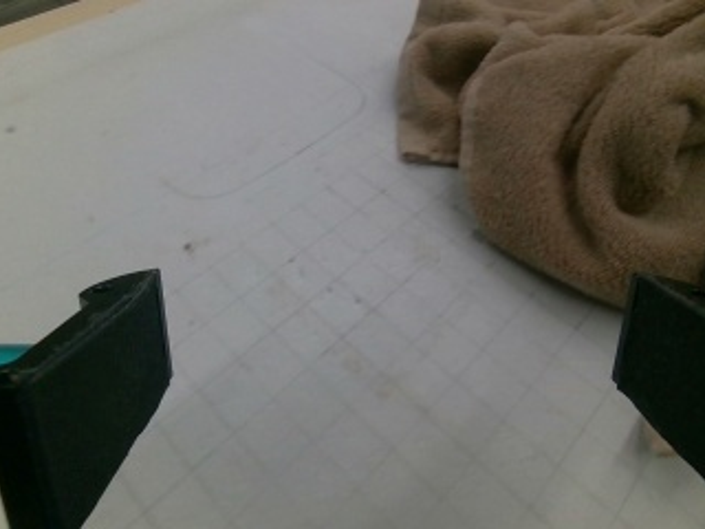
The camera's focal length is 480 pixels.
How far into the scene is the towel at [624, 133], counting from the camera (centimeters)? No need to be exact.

20

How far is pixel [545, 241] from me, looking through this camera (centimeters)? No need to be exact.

21

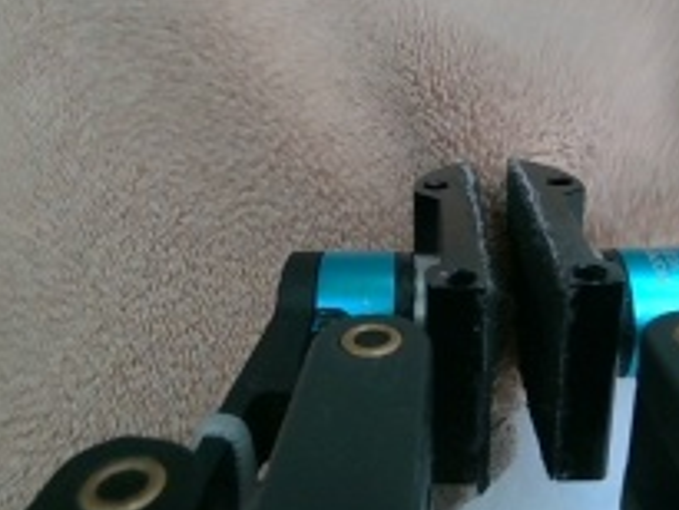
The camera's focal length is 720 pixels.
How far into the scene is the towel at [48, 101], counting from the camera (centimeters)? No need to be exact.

18

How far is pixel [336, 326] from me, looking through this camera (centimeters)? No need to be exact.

7

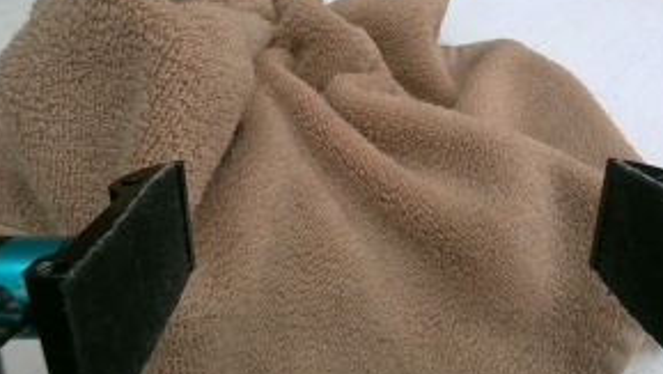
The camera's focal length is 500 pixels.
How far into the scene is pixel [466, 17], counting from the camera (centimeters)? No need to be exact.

32

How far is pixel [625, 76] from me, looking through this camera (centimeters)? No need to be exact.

28

